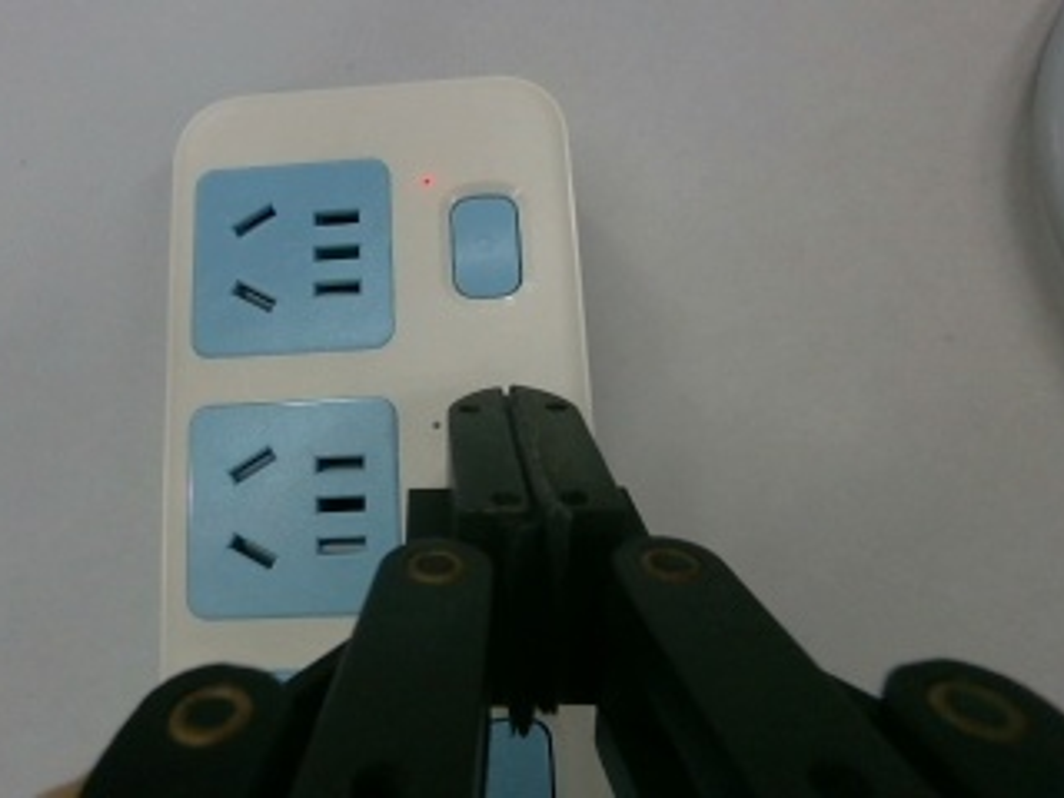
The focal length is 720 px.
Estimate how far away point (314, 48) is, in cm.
16.3
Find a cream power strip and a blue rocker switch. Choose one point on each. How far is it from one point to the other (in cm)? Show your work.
Cream power strip: at (387, 137), depth ~ 12.6 cm
Blue rocker switch: at (487, 251), depth ~ 12.1 cm
Difference in the image plane ~ 2.7 cm
Depth difference = 12.6 - 12.1 = 0.5 cm
Distance = sqrt(difference in the image plane**2 + depth difference**2) = sqrt(2.7**2 + 0.5**2) = 2.7 cm
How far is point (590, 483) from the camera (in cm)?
8.0
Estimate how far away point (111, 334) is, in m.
0.153
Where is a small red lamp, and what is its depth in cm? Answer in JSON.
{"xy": [423, 181], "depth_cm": 12.4}
